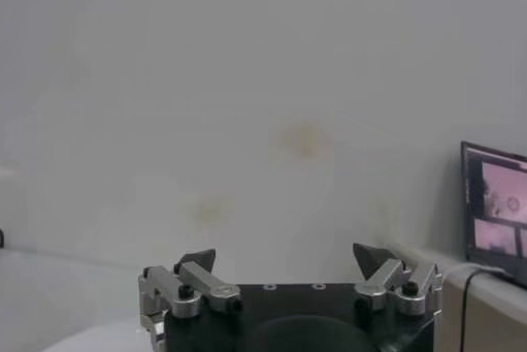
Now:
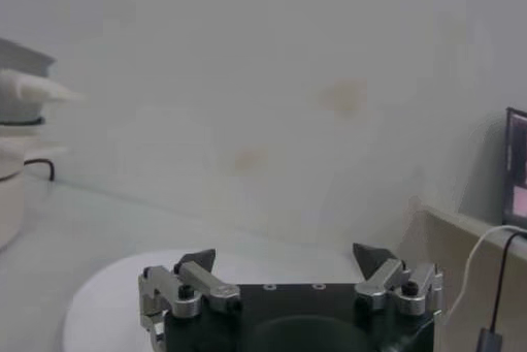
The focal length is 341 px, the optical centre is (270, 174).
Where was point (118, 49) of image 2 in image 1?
[70, 108]
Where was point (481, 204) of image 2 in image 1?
[444, 239]
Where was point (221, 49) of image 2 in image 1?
[175, 103]
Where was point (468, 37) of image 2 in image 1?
[416, 78]
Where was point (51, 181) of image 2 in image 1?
[0, 248]
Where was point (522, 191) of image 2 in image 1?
[482, 223]
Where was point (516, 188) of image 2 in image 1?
[476, 221]
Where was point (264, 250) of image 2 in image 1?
hidden
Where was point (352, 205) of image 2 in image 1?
[318, 249]
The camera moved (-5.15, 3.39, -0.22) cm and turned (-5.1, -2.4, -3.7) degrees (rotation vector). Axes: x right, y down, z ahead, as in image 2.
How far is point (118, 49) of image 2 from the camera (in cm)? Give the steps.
Match in image 1: (70, 108)
Lens distortion: small
Corrected for the turn = (70, 108) rotated by (5.1, 2.4, 3.7) degrees = (90, 65)
Shift in x = 90 - 118 = -28 px
Pixels from centre = 90 - 270 = -180 px
Depth = (focal length × move right - pixels from centre × move ahead) / shift = (341 × (-5.15) - (-180) × (-0.22)) / (-28) = (-1756.15 - 39.6) / (-28) = -1795.75 / (-28) = 64.1 cm
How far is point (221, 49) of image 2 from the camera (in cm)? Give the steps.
Match in image 1: (175, 103)
Lens distortion: small
Corrected for the turn = (175, 103) rotated by (5.1, 2.4, 3.7) degrees = (194, 66)
Shift in x = 194 - 221 = -27 px
Pixels from centre = 194 - 270 = -76 px
Depth = (focal length × move right - pixels from centre × move ahead) / shift = (341 × (-5.15) - (-76) × (-0.22)) / (-27) = (-1756.15 - 16.72) / (-27) = -1772.87 / (-27) = 65.7 cm
